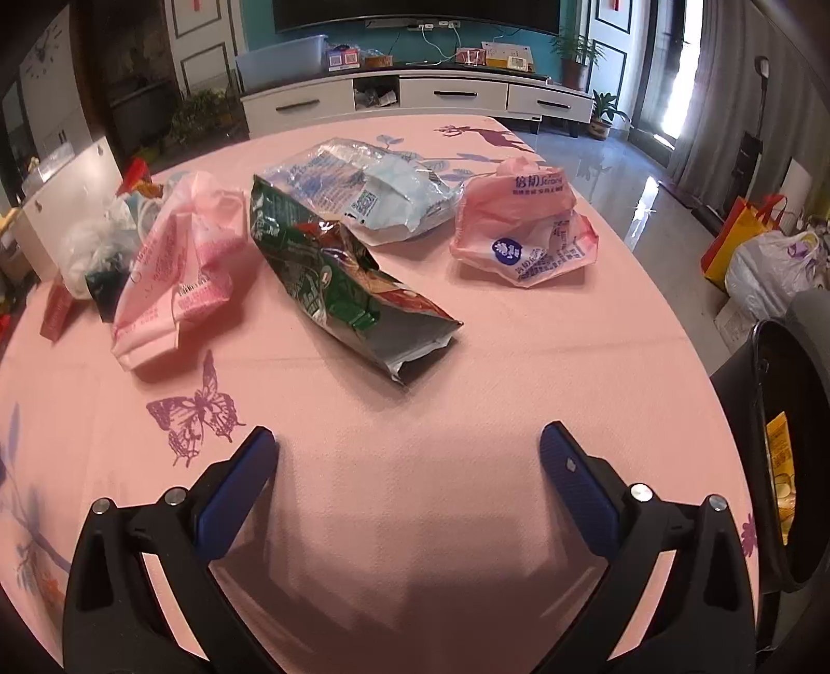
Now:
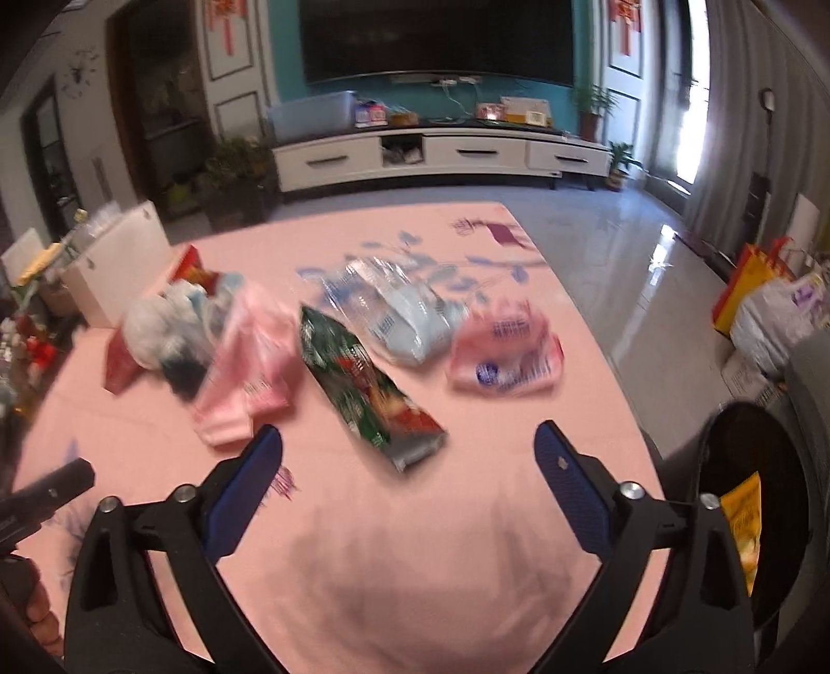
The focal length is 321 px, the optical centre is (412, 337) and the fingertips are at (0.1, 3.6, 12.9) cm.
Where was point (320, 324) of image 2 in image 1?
[277, 199]
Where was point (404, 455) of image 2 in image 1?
[400, 356]
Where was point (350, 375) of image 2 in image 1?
[314, 240]
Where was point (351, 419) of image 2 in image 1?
[317, 306]
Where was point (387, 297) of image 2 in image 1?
[367, 170]
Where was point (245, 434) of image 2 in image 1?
[173, 351]
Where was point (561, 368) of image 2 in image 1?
[595, 250]
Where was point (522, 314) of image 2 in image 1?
[550, 170]
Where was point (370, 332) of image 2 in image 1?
[344, 215]
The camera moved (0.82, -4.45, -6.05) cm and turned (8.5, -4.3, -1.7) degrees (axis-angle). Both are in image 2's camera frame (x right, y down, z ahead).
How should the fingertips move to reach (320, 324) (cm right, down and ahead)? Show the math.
Same point in image 1: (277, 199)
Lens distortion: too large to triangulate
Estimated depth ≈ 21.7 cm
Right of the camera ≈ -6.4 cm
Down from the camera ≈ -0.9 cm
From the fingertips = (right, down, depth) − fingertips = (-6.4, -0.9, 21.7) − (0.1, 3.6, 12.9) = (-6.5, -4.5, 8.8) cm
Is that point where the fingertips would close? no
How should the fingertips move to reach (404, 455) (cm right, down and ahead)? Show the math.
Same point in image 1: (400, 356)
Lens distortion: too large to triangulate
Estimated depth ≈ 17.3 cm
Right of the camera ≈ -0.4 cm
Down from the camera ≈ 6.7 cm
From the fingertips = (right, down, depth) − fingertips = (-0.4, 6.7, 17.3) − (0.1, 3.6, 12.9) = (-0.5, 3.1, 4.4) cm
Is that point where the fingertips would close? no
